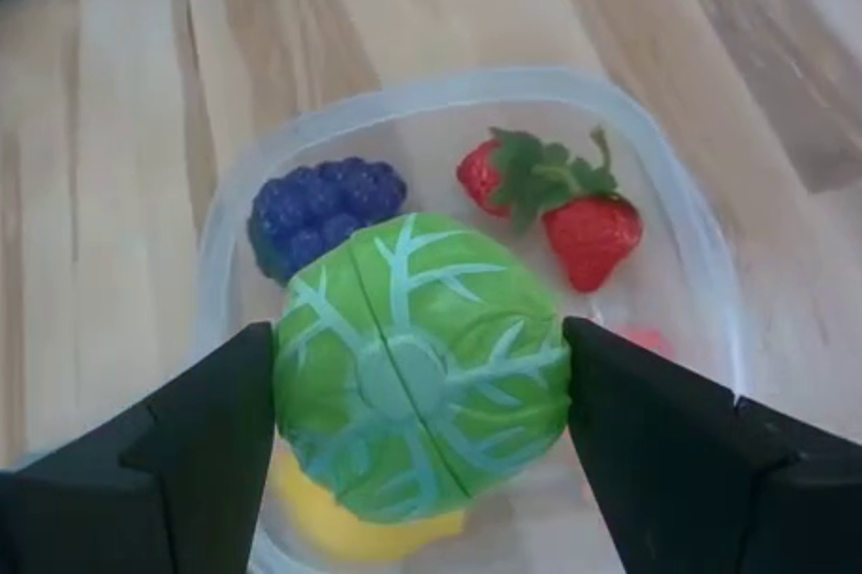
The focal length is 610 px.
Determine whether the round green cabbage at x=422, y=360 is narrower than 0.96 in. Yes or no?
No.
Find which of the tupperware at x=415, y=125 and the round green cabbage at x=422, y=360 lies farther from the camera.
The tupperware.
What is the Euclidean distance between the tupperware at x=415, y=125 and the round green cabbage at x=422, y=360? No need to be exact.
About 7 in.
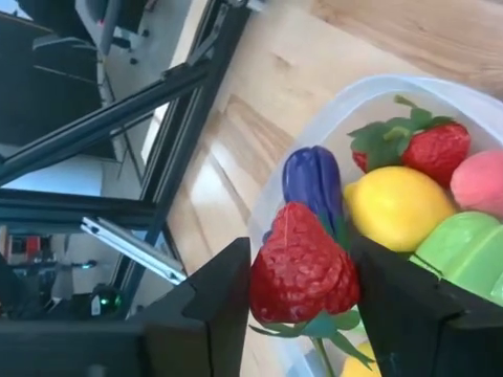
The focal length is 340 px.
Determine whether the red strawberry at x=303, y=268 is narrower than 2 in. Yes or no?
Yes.
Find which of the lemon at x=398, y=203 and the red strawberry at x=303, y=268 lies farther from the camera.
The lemon.
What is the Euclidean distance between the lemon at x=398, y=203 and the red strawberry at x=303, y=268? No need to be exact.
About 3 in.
